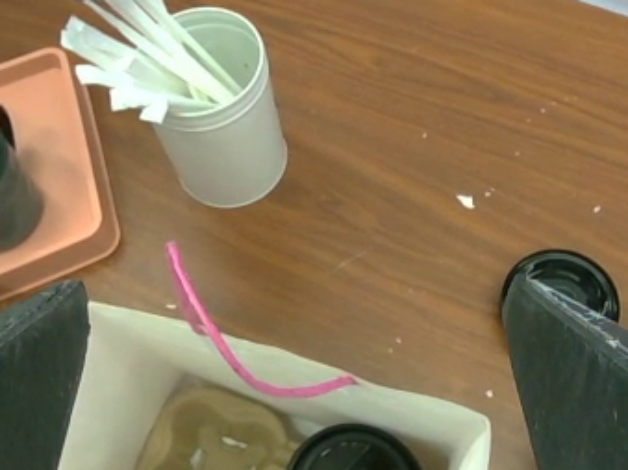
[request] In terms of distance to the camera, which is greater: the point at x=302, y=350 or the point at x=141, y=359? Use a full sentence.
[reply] Between the point at x=302, y=350 and the point at x=141, y=359, the one lying at greater depth is the point at x=302, y=350.
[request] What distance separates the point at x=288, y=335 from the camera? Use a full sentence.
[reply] The camera sees the point at x=288, y=335 at a depth of 0.621 m.
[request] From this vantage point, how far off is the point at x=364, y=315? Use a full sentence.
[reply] Measured from the camera, the point at x=364, y=315 is 0.623 m away.
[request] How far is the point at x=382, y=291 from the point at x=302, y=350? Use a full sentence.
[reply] The 3D distance between the point at x=382, y=291 and the point at x=302, y=350 comes to 0.085 m.
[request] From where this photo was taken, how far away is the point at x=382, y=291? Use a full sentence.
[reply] Measured from the camera, the point at x=382, y=291 is 0.631 m away.
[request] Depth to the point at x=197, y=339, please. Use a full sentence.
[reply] The camera sees the point at x=197, y=339 at a depth of 0.364 m.
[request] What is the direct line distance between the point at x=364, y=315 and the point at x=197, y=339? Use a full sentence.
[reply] The real-world distance between the point at x=364, y=315 and the point at x=197, y=339 is approximately 0.278 m.
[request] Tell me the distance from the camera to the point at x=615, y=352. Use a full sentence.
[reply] The camera's distance to the point at x=615, y=352 comes out to 0.102 m.
